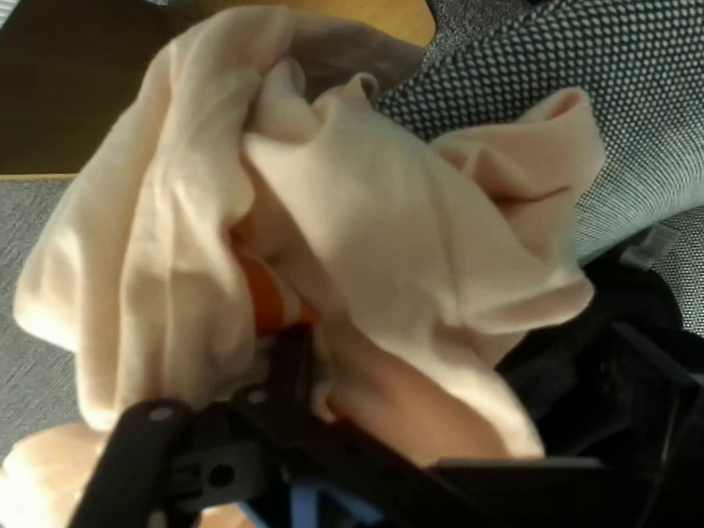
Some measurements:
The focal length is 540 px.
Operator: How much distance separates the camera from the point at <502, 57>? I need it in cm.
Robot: About 14.3 cm
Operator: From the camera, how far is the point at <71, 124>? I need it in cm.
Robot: About 74.5 cm
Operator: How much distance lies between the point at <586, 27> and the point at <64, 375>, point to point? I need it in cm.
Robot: About 168.6 cm
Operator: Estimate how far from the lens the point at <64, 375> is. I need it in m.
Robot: About 1.531 m
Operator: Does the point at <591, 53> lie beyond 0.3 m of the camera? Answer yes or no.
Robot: No
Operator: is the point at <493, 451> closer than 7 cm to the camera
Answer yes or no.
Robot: No
